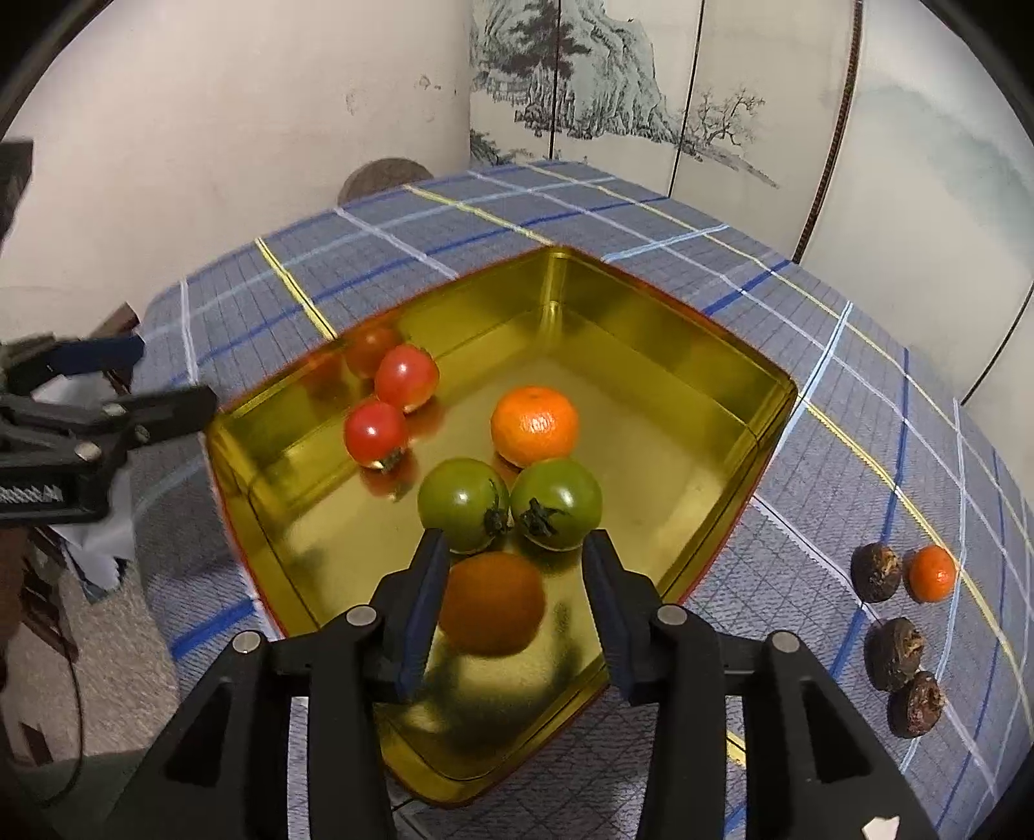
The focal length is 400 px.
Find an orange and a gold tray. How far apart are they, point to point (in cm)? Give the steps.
Orange: pixel (533, 421), depth ≈ 16.6 cm
Gold tray: pixel (684, 409), depth ≈ 21.5 cm
Difference across the image ≈ 9.1 cm
Depth difference = 21.5 - 16.6 = 4.9 cm
Total distance = √(difference across the image² + depth difference²) = √(9.1² + 4.9²) = 10.3 cm
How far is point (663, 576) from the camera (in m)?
0.156
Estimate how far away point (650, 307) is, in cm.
21.8
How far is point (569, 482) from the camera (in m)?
0.147
